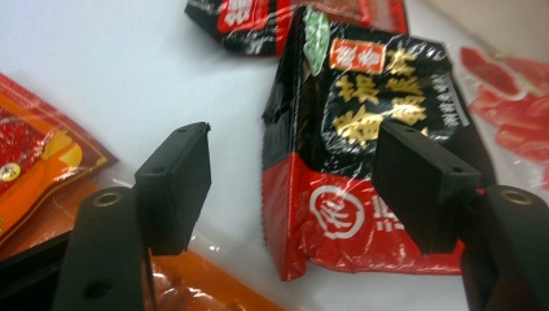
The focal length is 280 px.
Q1. depth of the point at (376, 176)
1: 11 centimetres 2: 7 centimetres
A1. 1: 11 centimetres

Q2. depth of the point at (211, 44)
1: 19 centimetres 2: 13 centimetres
A2. 1: 19 centimetres

Q3. depth of the point at (395, 165)
1: 15 centimetres 2: 9 centimetres
A3. 2: 9 centimetres

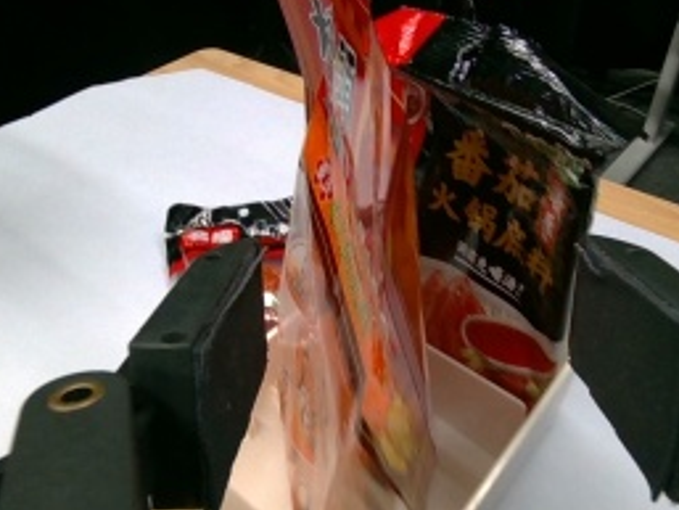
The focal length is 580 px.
Q4. depth of the point at (471, 175)
1: 54 centimetres 2: 25 centimetres 3: 36 centimetres
A4. 2: 25 centimetres

Q5. depth of the point at (120, 59)
1: 145 centimetres 2: 513 centimetres 3: 273 centimetres
A5. 1: 145 centimetres

Q6. depth of the point at (180, 487)
1: 13 centimetres 2: 7 centimetres 3: 22 centimetres 4: 38 centimetres
A6. 2: 7 centimetres

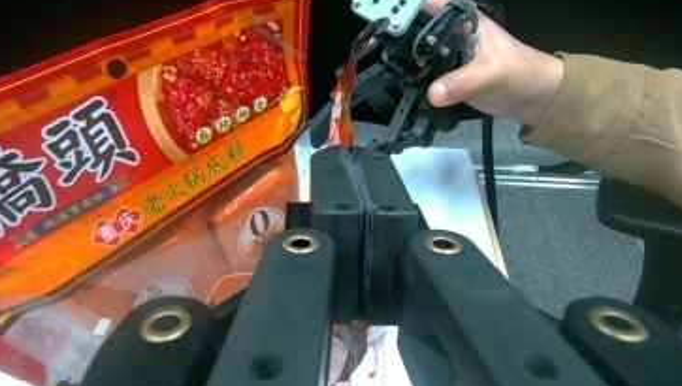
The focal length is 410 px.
Q7. depth of the point at (511, 130)
1: 149 centimetres 2: 279 centimetres
A7. 1: 149 centimetres

Q8. depth of the point at (665, 209)
1: 39 centimetres 2: 9 centimetres 3: 18 centimetres
A8. 1: 39 centimetres

Q9. depth of the point at (357, 319)
1: 3 centimetres 2: 9 centimetres 3: 5 centimetres
A9. 2: 9 centimetres

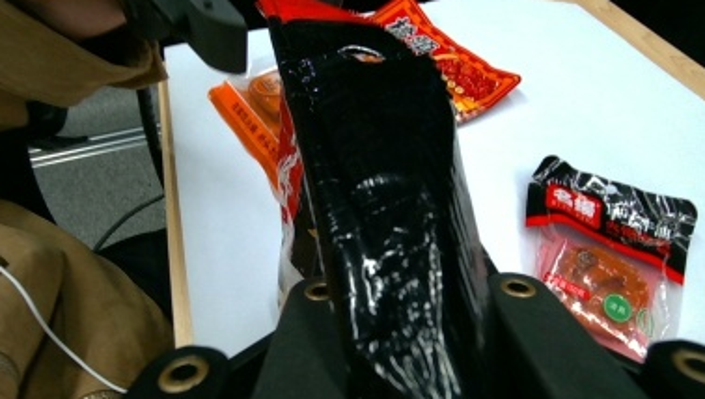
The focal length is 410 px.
Q10. depth of the point at (209, 161)
1: 35 centimetres 2: 51 centimetres
A10. 1: 35 centimetres

Q11. depth of the point at (273, 358)
1: 3 centimetres 2: 6 centimetres
A11. 2: 6 centimetres

Q12. depth of the point at (299, 349)
1: 66 centimetres 2: 14 centimetres 3: 30 centimetres 4: 7 centimetres
A12. 4: 7 centimetres

